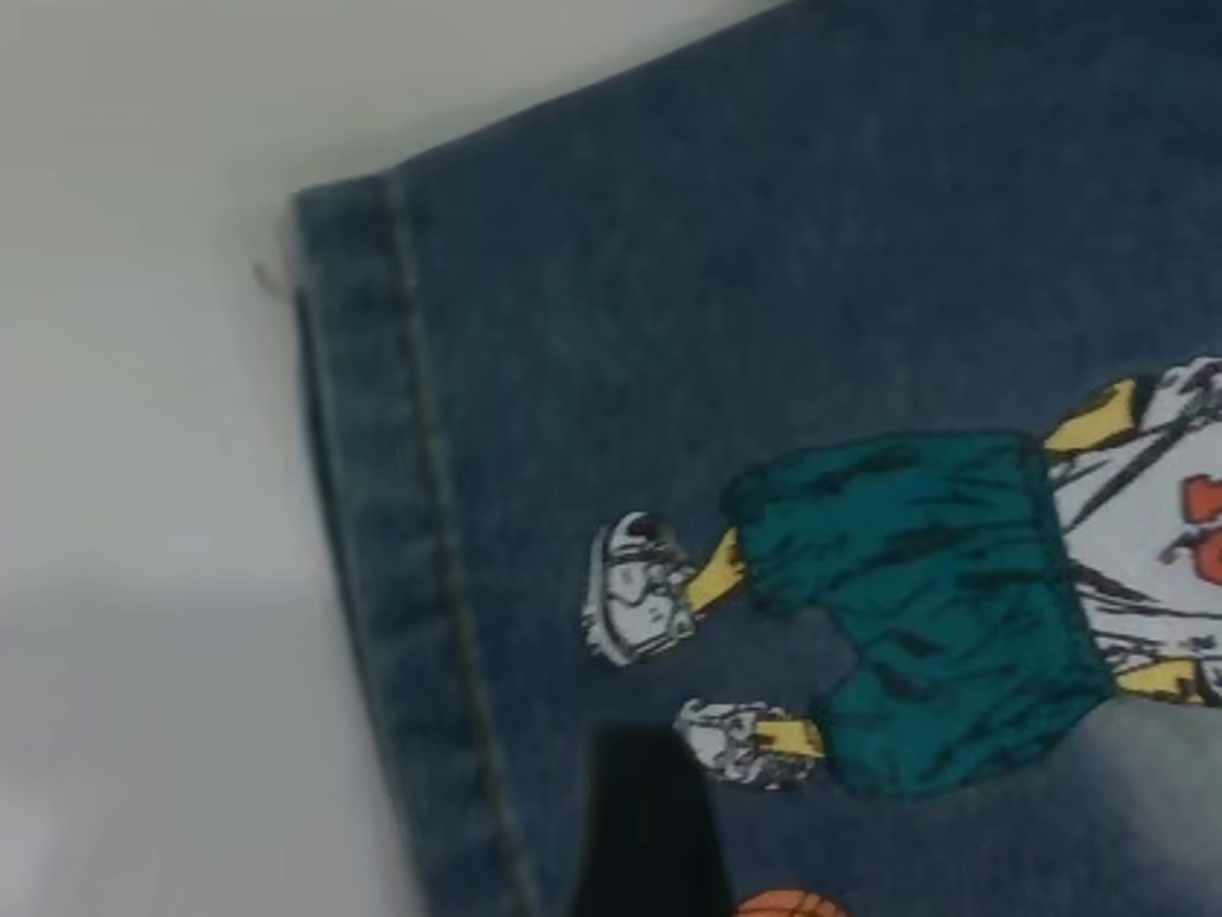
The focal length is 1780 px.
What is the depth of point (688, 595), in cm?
28.8
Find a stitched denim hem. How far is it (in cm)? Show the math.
Location: (365, 336)
Endpoints: (355, 648), (469, 626)
Span in pixels = √((469 − 355)² + (648 − 626)²) = 116 px
Physical span ≈ 1.9 cm
Depth = focal length × physical span ÷ span in pixels = 1780 × 1.9 ÷ 116 = 29.2 cm
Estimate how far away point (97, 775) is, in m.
0.278
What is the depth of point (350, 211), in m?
0.294
